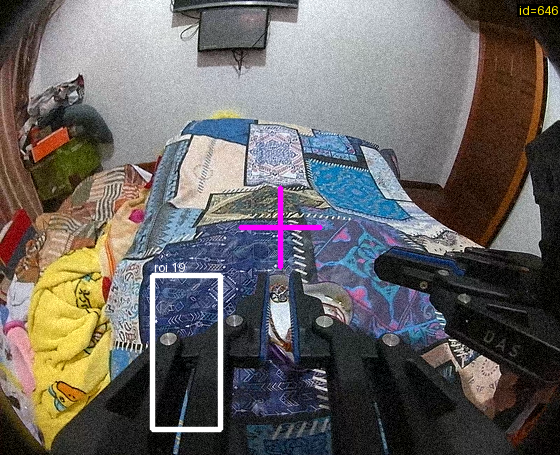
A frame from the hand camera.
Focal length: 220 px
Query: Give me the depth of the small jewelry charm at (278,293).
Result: Looks like 21.3 centimetres.
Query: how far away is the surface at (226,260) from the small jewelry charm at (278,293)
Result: Roughly 8.1 centimetres.
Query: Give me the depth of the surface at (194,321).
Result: Somewhere near 19.0 centimetres.
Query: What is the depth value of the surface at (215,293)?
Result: Depth: 21.7 centimetres.
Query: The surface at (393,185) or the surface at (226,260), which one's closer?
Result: The surface at (226,260) is nearer the lens.
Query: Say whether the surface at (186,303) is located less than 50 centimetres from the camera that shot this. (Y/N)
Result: Y
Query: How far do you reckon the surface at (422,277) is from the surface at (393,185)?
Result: 64.1 centimetres or so.
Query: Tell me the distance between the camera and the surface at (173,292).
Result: 21.4 centimetres, roughly.
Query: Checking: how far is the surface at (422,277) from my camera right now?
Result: Around 9.9 centimetres.
